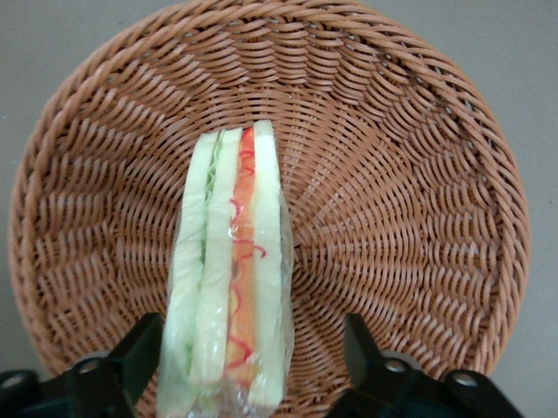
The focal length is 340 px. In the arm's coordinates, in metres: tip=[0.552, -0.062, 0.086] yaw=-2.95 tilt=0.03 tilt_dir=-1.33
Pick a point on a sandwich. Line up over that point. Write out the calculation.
Sandwich: at (228, 279)
Spot straight below the gripper: (256, 321)
Offset right in the image ≈ -0.009 m
Offset up in the image ≈ 0.029 m
Image right, in the arm's axes = (cos(yaw), sin(yaw)) = (cos(-2.95), sin(-2.95)) = (-0.982, -0.190)
Image up, in the arm's axes = (-sin(yaw), cos(yaw)) = (0.190, -0.982)
Move = offset right × image right + offset up × image up = -0.009 × (-0.982, -0.190) + 0.029 × (0.190, -0.982) = (0.014, -0.027) m
New position = tip + move = (0.552, -0.062) + (0.014, -0.027) = (0.566, -0.089) m
Distance to move = √(0.014² + (-0.027)²) = 0.030 m
Lined up already (within 0.02 m)? 0.030 ≥ 0.02, so no
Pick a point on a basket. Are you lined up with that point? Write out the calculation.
Basket: at (410, 200)
Spot straight below the gripper: (256, 321)
Offset right in the image ≈ 0.100 m
Offset up in the image ≈ 0.051 m
Image right, in the arm's axes = (cos(yaw), sin(yaw)) = (cos(-2.95), sin(-2.95)) = (-0.982, -0.190)
Image up, in the arm's axes = (-sin(yaw), cos(yaw)) = (0.190, -0.982)
Move = offset right × image right + offset up × image up = 0.100 × (-0.982, -0.190) + 0.051 × (0.190, -0.982) = (-0.089, -0.069) m
New position = tip + move = (0.552, -0.062) + (-0.089, -0.069) = (0.463, -0.131) m
Distance to move = √((-0.089)² + (-0.069)²) = 0.113 m
Lined up (within 0.02 m)? 0.113 ≥ 0.02, so no
